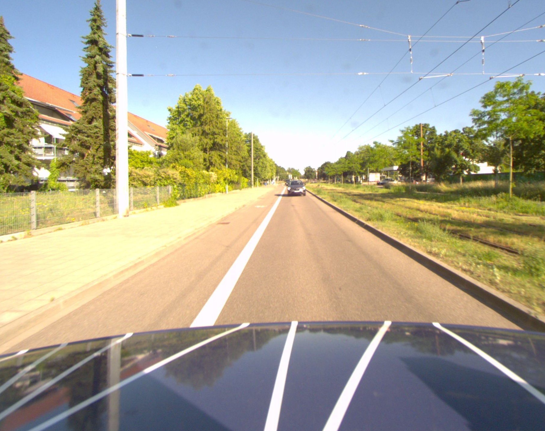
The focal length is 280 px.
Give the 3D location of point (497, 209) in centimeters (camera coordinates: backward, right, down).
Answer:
(-1210, 1059, -28)

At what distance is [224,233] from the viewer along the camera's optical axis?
9.63 m

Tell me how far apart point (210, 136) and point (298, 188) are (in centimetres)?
1112

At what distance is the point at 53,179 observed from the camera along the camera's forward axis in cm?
2435

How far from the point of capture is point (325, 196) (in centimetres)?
2317

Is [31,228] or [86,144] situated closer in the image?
[31,228]

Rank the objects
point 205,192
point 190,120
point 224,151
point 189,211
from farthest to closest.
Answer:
1. point 190,120
2. point 224,151
3. point 205,192
4. point 189,211

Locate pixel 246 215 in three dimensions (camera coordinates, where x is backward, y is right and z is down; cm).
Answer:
(-1440, -123, -6)

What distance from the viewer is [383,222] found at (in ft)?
29.9

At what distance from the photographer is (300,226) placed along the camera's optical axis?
1034 centimetres

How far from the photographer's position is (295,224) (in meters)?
10.8

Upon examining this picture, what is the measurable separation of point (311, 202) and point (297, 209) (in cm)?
492

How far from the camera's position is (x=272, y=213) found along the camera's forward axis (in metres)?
14.5

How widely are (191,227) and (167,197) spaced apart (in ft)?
23.4

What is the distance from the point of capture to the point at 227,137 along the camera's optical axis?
29424 millimetres

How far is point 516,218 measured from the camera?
1009 centimetres

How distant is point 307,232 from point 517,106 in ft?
42.1

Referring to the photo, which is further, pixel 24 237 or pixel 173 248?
pixel 24 237

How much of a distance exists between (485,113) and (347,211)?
8488 millimetres

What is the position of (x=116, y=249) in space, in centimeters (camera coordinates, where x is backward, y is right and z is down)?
(-723, -376, 79)

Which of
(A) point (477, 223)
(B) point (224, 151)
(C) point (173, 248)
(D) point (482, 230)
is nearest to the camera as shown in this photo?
(C) point (173, 248)

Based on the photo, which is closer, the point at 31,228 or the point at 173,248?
the point at 173,248

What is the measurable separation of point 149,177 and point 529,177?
36785 mm
